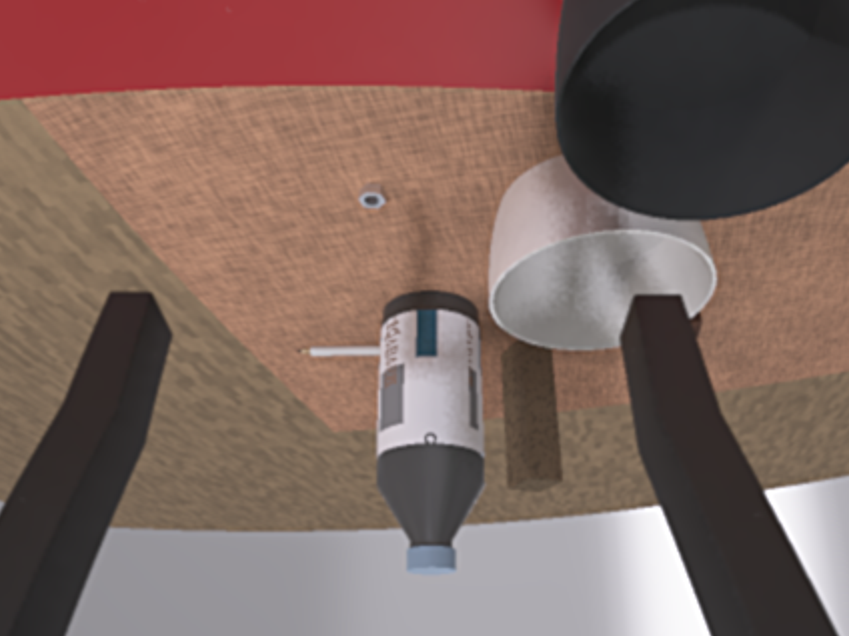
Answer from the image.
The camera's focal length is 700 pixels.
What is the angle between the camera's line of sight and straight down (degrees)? 61
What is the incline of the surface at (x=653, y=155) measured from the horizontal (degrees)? 81
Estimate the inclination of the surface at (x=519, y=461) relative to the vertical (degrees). 1
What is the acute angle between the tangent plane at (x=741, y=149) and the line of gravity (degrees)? 9
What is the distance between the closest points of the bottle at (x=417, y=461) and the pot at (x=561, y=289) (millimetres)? 56
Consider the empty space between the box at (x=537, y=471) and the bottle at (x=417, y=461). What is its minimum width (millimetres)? 40
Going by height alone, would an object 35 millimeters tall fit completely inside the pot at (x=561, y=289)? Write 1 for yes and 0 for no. 1
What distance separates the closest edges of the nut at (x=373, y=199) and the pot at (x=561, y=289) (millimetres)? 60
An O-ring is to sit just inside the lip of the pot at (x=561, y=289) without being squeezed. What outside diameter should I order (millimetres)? 117
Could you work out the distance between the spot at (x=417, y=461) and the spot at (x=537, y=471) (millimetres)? 107
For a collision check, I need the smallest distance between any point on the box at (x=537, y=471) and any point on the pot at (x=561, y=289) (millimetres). 94
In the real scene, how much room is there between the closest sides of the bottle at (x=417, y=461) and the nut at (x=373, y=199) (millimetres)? 98
